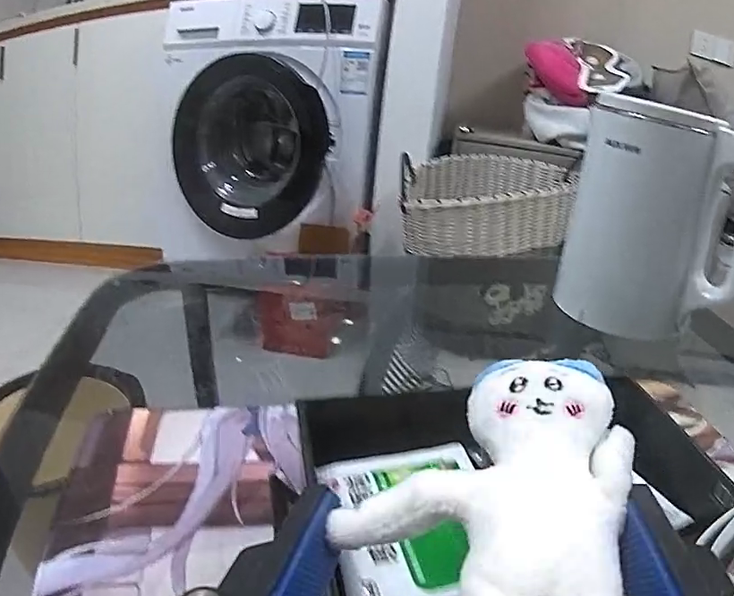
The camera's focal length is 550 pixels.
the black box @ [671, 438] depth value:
23 centimetres
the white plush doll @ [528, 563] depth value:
9 centimetres
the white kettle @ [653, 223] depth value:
44 centimetres
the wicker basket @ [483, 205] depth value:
110 centimetres
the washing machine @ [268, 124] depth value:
149 centimetres
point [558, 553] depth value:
9 centimetres
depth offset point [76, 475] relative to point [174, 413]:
-6 centimetres
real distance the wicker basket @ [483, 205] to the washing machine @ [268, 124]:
72 centimetres
